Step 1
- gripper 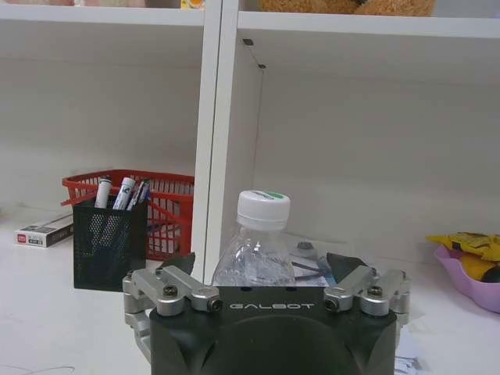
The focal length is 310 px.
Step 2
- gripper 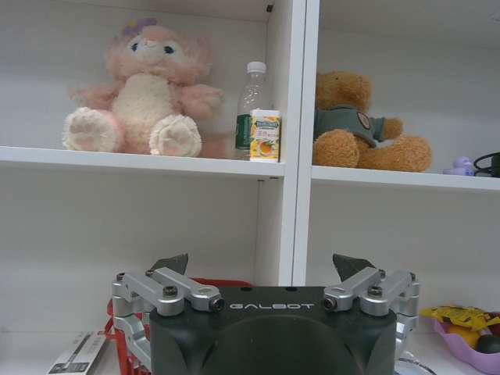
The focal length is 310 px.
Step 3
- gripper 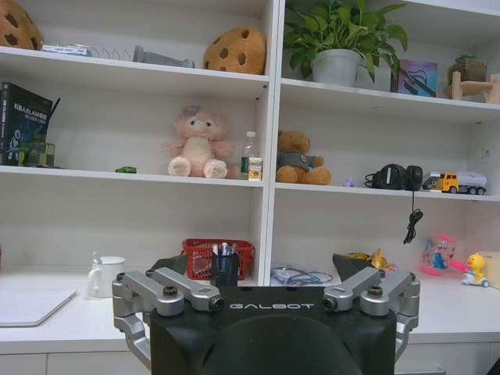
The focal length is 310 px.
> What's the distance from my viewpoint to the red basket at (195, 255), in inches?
Close to 40.2 inches.
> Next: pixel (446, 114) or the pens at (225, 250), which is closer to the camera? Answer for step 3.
That would be the pens at (225, 250).
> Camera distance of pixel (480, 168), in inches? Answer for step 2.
26.0 inches, roughly.
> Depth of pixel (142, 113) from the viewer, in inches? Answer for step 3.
Roughly 46.0 inches.
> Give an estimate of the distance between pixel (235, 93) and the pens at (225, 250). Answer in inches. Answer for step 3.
22.3 inches or so.
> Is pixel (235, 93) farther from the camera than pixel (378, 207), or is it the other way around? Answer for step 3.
Pixel (378, 207) is the farther one.
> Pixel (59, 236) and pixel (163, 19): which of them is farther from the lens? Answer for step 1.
The farther one is pixel (59, 236).
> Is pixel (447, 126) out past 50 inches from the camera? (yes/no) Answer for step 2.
No
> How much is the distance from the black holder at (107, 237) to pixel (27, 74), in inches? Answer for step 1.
Looks like 20.0 inches.
